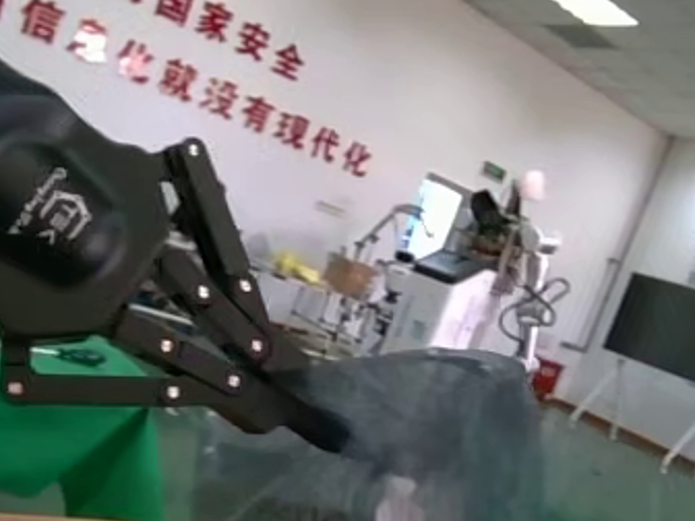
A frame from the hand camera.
What is the depth separation between the point at column 61, row 253 and the point at column 629, row 116, the farther of the two?
(A) 1349 cm
(B) 841 cm
Answer: B
The point at column 693, row 462 closer than the point at column 625, row 269?
(A) No
(B) Yes
Answer: B
Guess how far the point at column 605, row 474 is from the lens.
(A) 642 cm
(B) 1110 cm
Answer: A
How far from the camera would you say the point at column 561, row 220 is?
(A) 841 cm
(B) 503 cm
Answer: A
camera to the point at column 557, row 160 distance pls
(A) 397 cm
(B) 831 cm
(C) 190 cm
Answer: B
Next, the distance between the point at column 625, row 269 and the point at column 61, row 253.
(A) 879 cm
(B) 430 cm
Answer: A
What's the distance between the point at column 605, row 474 and the point at column 629, row 116?
(A) 589 cm
(B) 397 cm
Answer: B
